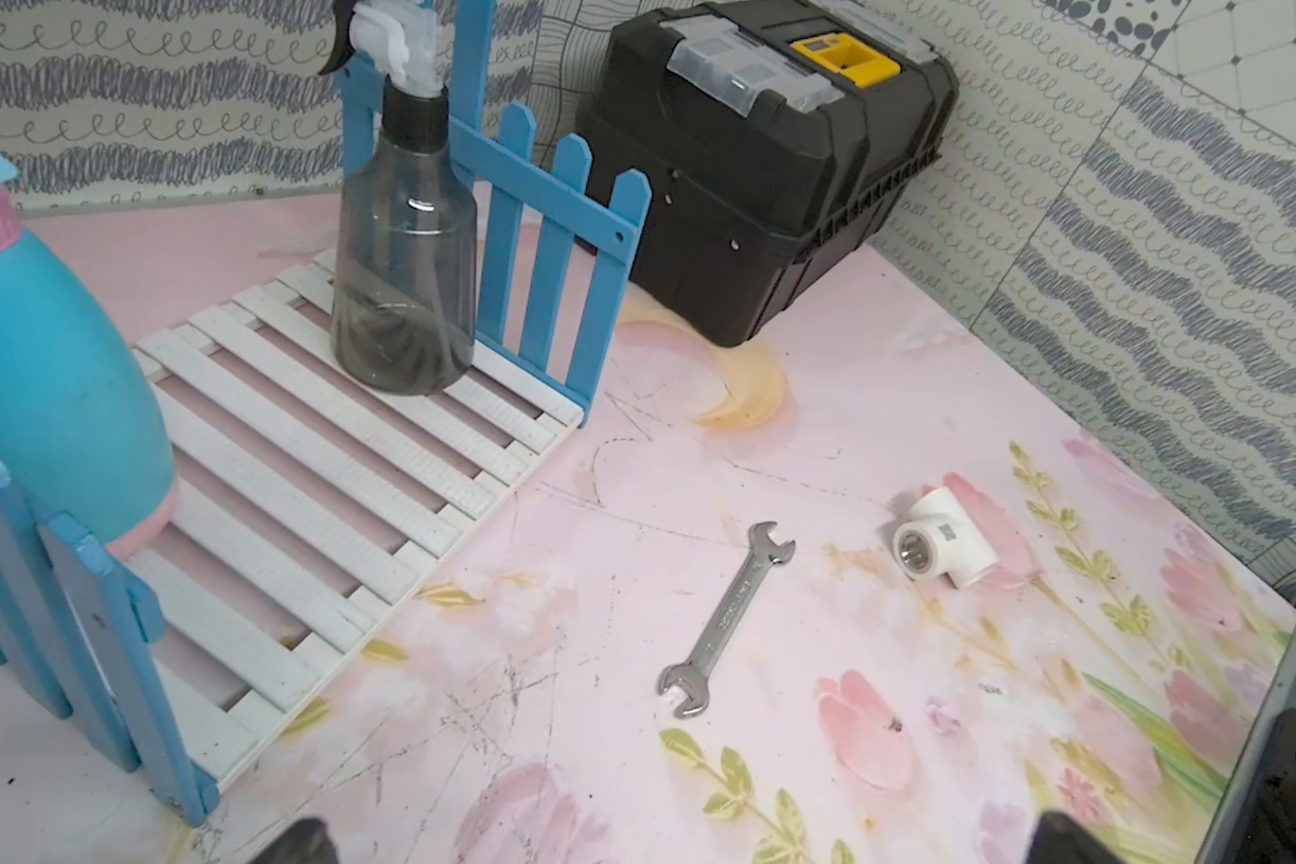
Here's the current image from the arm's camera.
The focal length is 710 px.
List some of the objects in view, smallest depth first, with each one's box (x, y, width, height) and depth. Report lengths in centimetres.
1. blue white wooden shelf: [128, 258, 455, 531]; 37.7 cm
2. metal wrench: [657, 522, 139, 197]; 39.0 cm
3. white pipe fitting: [891, 488, 107, 100]; 47.6 cm

